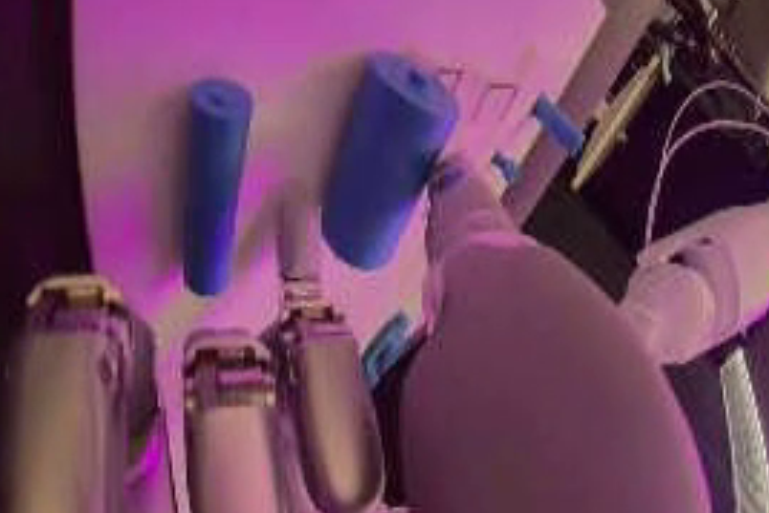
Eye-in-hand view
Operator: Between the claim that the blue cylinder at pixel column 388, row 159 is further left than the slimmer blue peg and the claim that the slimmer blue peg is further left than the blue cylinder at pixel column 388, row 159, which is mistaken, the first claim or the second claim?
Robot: the first claim
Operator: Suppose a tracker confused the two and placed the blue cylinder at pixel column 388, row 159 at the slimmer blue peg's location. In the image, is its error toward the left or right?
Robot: left
